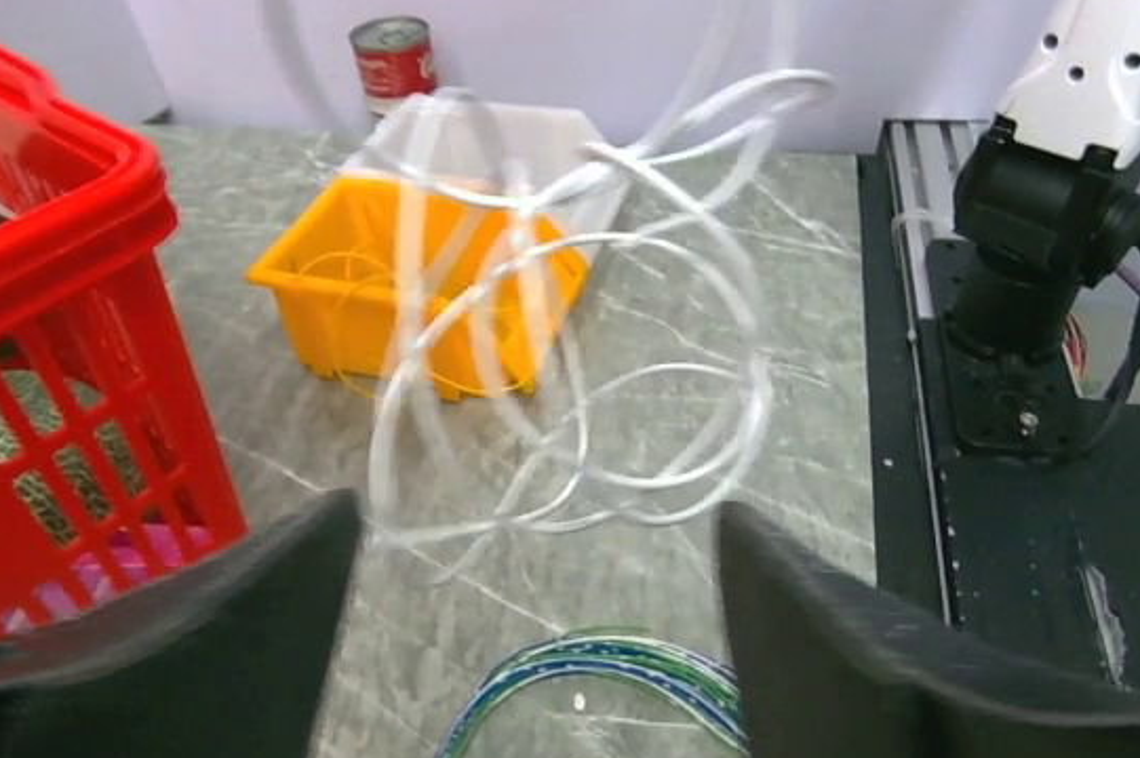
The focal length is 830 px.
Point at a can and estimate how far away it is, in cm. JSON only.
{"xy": [392, 51], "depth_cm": 66.7}
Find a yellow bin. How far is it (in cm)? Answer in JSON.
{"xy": [331, 247], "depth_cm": 55.0}
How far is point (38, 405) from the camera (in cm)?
29.6
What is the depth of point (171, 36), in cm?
80.1
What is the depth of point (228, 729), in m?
0.097
